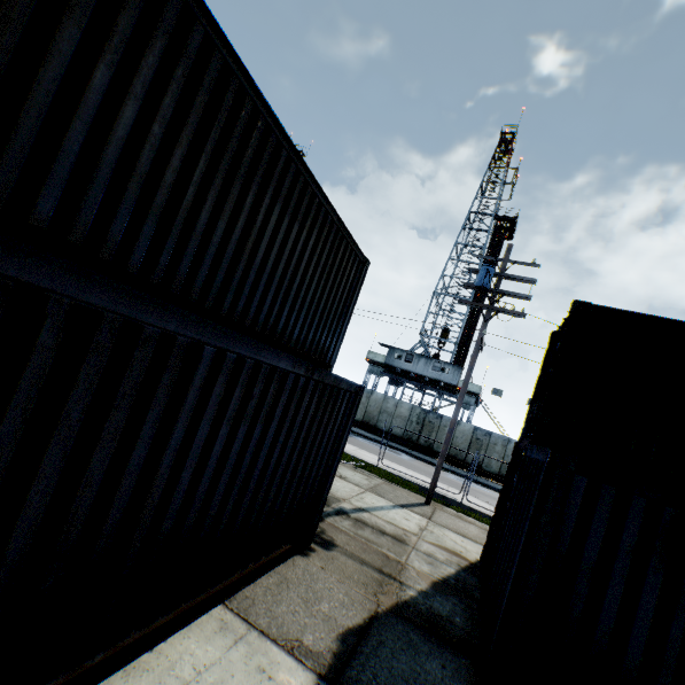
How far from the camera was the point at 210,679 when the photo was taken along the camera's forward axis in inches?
126

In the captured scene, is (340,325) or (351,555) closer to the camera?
(351,555)

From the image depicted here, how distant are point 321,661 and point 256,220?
5451 mm

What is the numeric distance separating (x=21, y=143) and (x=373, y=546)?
26.2ft

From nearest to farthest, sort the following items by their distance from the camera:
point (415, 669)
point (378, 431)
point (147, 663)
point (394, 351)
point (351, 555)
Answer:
point (147, 663), point (415, 669), point (351, 555), point (378, 431), point (394, 351)

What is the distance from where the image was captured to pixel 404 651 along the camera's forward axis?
455cm

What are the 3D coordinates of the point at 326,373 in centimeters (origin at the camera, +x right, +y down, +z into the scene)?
(-24, 45, 524)

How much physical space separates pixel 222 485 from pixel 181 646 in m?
1.52

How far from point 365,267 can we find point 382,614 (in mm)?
6923

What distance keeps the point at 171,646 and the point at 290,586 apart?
76.7 inches

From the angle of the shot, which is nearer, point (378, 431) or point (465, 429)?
point (465, 429)

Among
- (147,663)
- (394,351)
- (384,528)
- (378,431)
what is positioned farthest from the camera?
(394,351)

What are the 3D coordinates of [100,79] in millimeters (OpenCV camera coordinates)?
(-2043, -2211, 3093)

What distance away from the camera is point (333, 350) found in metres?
8.75

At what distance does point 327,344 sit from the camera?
8448 mm

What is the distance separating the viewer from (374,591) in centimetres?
572

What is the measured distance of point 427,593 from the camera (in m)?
6.28

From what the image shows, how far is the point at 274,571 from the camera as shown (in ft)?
17.2

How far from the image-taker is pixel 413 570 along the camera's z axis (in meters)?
6.99

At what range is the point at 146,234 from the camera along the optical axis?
3.81 m

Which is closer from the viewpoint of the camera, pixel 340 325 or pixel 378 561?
pixel 378 561

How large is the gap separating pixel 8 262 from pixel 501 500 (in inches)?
396

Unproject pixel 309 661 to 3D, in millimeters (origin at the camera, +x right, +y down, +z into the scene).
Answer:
(-358, 3405, 3826)
